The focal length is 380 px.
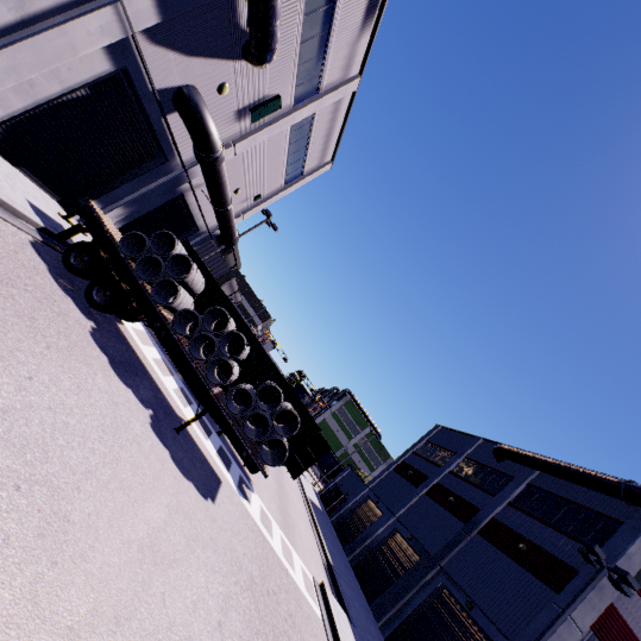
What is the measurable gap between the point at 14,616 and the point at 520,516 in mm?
26246

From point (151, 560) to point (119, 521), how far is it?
0.81 m

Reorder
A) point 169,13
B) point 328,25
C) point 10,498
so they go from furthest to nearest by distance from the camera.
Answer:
point 328,25, point 169,13, point 10,498

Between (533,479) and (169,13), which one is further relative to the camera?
(533,479)

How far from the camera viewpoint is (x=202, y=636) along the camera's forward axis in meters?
6.14

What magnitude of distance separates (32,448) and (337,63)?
1831 centimetres

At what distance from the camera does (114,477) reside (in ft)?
21.6

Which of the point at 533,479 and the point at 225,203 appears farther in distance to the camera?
the point at 533,479

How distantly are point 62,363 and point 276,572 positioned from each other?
8.89m

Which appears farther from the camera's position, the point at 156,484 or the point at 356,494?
the point at 356,494

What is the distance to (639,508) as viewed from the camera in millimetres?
18718

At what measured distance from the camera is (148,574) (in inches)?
228

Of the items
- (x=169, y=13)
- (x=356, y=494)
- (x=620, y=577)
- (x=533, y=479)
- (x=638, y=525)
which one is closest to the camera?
(x=169, y=13)

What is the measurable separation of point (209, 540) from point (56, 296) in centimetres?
672

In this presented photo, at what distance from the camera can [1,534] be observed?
3924mm

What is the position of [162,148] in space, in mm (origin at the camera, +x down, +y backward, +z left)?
(-6800, -14576, 6219)

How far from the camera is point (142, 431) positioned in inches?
352

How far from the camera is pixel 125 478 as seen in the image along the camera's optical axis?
6895 mm

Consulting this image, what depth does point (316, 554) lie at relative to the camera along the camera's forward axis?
2060 centimetres

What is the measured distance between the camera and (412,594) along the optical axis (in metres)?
23.6

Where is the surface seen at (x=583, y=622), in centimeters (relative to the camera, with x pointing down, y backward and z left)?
(1262, -1671, -1102)

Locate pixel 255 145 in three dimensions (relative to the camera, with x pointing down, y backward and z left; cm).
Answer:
(-882, -1865, 330)

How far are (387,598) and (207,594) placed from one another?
22233 millimetres
